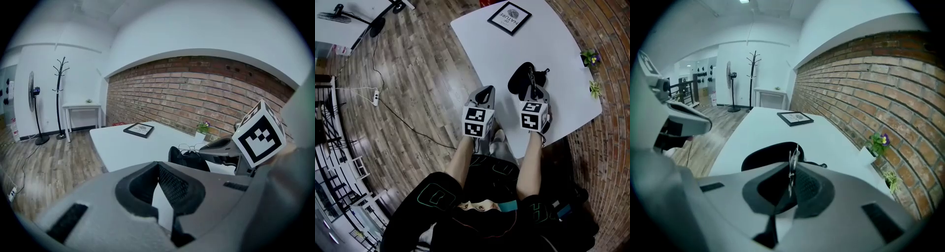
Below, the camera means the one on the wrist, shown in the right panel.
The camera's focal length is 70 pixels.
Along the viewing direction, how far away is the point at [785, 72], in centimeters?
190.3 cm
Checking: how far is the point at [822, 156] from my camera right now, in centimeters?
24.1 cm
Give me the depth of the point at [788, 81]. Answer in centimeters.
201.0 cm
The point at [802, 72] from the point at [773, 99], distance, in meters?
1.219 m
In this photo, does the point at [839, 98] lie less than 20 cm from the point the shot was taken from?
no
